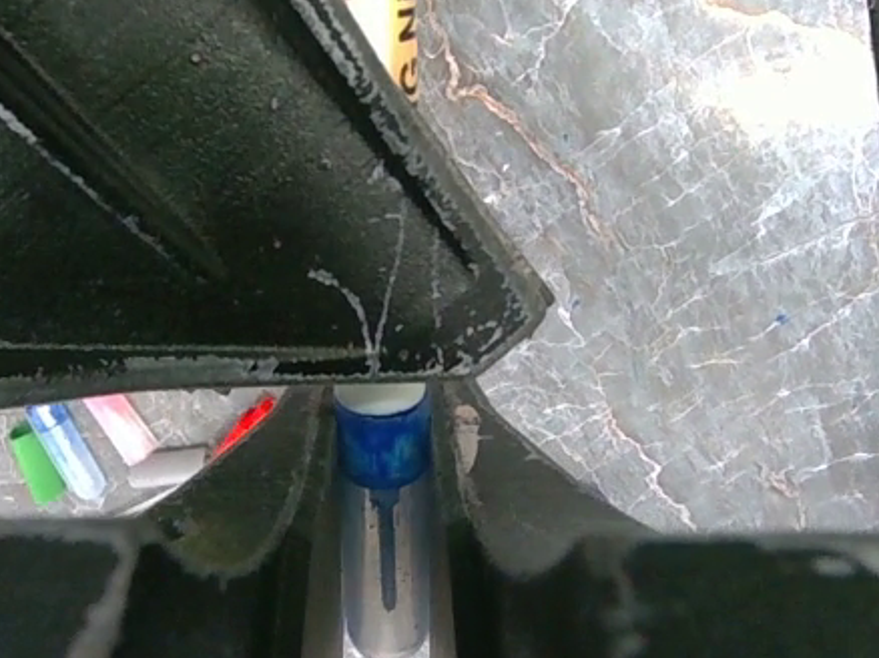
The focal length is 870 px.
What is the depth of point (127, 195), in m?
0.071
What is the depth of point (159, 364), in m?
0.078
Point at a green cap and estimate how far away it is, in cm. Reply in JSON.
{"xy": [39, 474], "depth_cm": 33.1}
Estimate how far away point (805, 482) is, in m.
0.274
